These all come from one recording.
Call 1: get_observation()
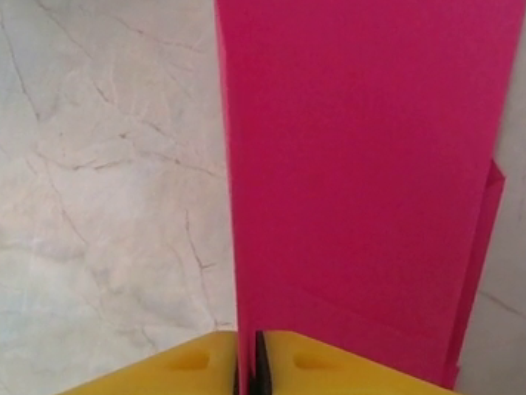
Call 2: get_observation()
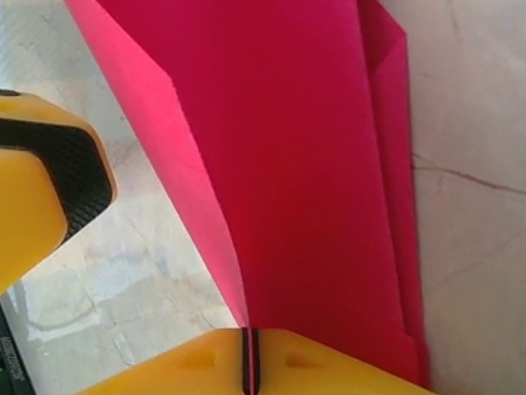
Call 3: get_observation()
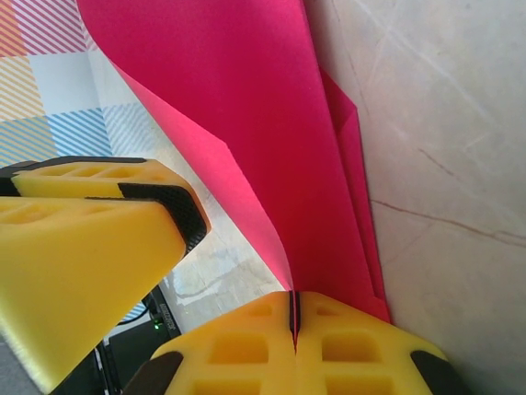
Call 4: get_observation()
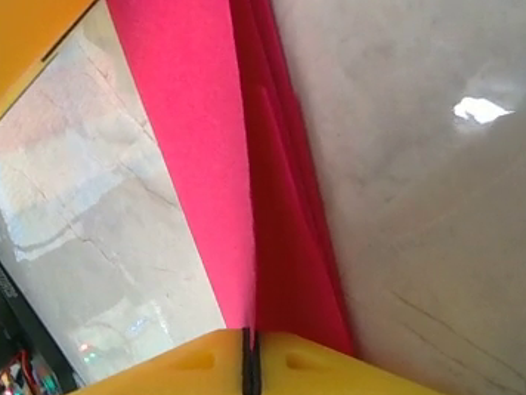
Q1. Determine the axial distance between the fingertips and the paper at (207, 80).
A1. 1.3 centimeters

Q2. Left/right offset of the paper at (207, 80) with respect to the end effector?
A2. 0.7 centimeters to the left

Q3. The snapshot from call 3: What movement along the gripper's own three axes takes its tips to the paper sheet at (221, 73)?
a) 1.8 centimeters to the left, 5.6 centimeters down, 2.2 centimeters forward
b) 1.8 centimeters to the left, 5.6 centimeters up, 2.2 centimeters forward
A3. b

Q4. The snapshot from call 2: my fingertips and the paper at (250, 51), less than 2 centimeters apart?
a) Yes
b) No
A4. b

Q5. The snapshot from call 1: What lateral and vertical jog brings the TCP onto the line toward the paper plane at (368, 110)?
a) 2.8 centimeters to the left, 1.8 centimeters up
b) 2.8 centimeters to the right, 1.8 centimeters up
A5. b

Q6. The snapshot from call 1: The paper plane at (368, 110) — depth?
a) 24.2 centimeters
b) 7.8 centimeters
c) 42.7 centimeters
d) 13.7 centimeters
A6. d

